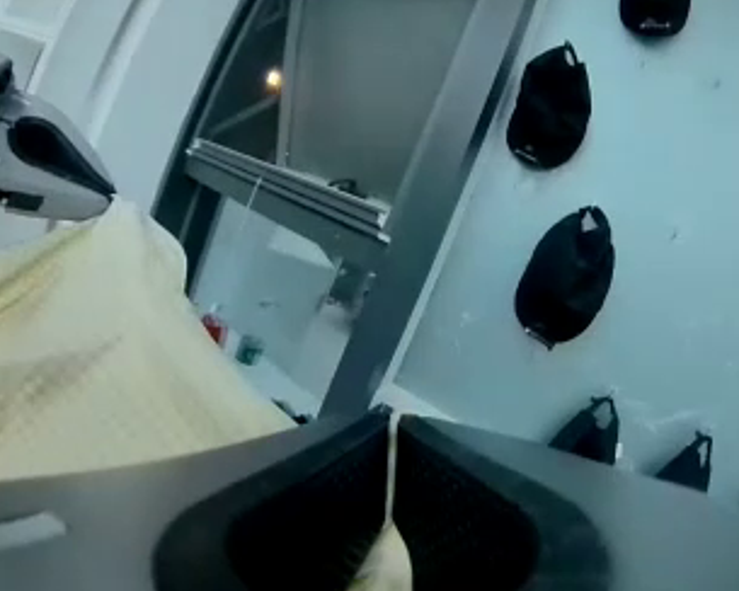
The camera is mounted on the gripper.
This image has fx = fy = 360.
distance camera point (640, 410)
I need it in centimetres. The camera is separated from point (640, 410) by 54.7 centimetres.
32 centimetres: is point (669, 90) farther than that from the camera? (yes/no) yes
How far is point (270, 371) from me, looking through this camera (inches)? Point (270, 371) sits 46.9 inches from the camera.
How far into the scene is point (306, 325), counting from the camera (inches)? In this image, the depth of point (306, 325) is roughly 43.6 inches.
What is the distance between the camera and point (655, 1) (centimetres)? Seen from the camera, point (655, 1) lies at a depth of 45.4 centimetres.
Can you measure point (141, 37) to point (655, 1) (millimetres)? distance from point (141, 37) to point (655, 1) is roughly 1306 millimetres
